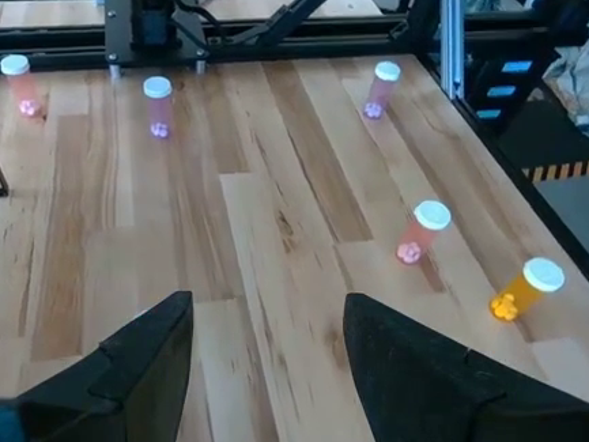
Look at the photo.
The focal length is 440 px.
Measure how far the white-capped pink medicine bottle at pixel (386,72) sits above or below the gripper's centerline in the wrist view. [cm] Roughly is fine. Estimate: 6 cm up.
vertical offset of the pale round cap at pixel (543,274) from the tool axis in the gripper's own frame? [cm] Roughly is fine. In the gripper's frame, the vertical correction needed to align with the pale round cap at pixel (543,274) is 8 cm down.
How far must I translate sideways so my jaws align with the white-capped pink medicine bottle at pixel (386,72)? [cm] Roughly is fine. I'd say 15 cm right.
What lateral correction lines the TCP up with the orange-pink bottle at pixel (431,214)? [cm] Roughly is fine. 15 cm right to line up with the orange-pink bottle at pixel (431,214).
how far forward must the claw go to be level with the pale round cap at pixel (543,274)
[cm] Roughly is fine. Still 20 cm.
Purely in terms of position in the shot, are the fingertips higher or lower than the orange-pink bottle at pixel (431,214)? In the shot, the fingertips appear lower than the orange-pink bottle at pixel (431,214).
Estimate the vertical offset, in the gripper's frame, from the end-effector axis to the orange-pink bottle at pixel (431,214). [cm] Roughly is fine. For the arm to point straight at the orange-pink bottle at pixel (431,214), its up/down shift in the gripper frame is 5 cm down.
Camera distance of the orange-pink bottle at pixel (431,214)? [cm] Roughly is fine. Around 36 cm.
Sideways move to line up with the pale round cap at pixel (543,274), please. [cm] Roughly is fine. Maybe 22 cm right.
